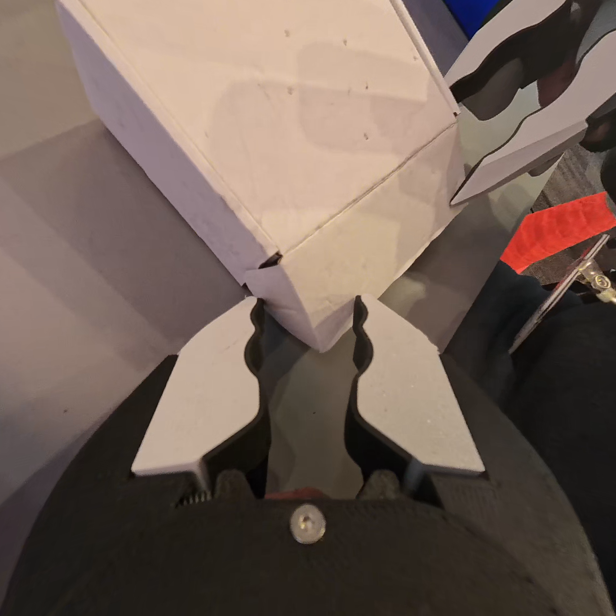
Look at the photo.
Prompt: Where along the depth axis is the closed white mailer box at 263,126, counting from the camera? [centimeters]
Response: Approximately 12 cm

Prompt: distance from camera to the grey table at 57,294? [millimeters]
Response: Approximately 126 mm

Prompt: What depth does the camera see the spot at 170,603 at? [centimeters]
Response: Approximately 4 cm

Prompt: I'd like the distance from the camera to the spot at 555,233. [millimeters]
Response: Approximately 1125 mm

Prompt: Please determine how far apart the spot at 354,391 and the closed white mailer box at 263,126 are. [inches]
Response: Approximately 4 in

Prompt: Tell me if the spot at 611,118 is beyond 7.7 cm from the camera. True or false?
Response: True

